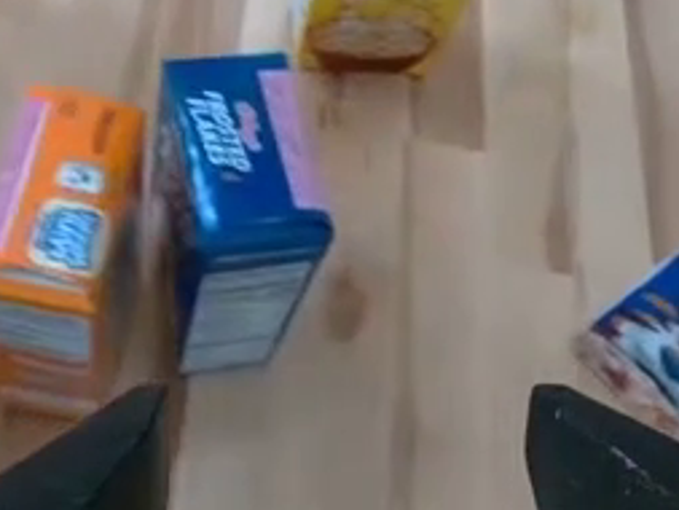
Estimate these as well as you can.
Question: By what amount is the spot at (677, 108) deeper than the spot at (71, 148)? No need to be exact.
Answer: 0.25 meters

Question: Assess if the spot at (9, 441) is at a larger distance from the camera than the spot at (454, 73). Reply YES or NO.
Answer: NO

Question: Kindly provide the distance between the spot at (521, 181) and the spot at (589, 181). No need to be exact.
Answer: 0.04 meters

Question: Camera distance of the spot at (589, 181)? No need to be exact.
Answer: 0.46 meters

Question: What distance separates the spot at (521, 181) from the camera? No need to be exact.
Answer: 0.45 meters

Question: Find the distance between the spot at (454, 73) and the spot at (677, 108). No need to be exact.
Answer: 0.13 meters

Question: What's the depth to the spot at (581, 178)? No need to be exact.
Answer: 0.46 meters

